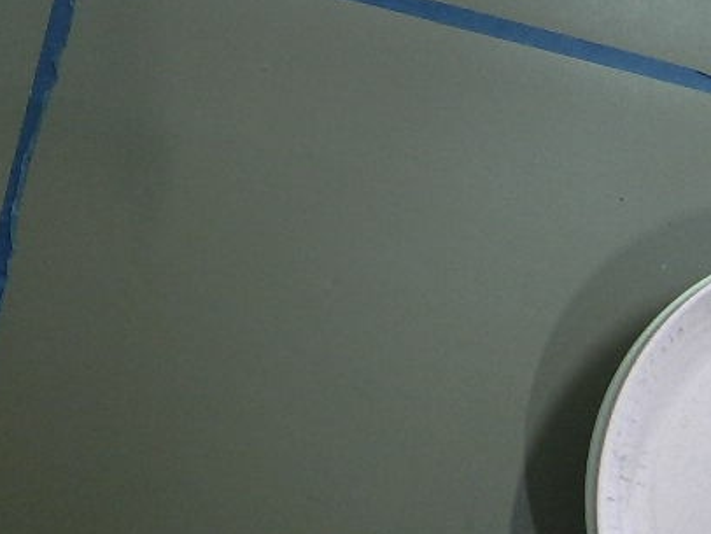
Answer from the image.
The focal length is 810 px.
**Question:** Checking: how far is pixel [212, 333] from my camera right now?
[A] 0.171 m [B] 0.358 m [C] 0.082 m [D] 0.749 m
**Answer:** B

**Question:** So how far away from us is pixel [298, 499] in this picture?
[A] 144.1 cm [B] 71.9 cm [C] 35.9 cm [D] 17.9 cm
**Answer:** C

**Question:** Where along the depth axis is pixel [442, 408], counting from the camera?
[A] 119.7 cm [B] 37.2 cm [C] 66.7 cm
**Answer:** B

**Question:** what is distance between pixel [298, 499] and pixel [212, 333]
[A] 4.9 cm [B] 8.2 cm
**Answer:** B

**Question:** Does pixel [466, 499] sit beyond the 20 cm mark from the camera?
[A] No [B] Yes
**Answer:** B

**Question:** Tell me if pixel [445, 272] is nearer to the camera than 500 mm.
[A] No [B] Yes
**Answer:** B

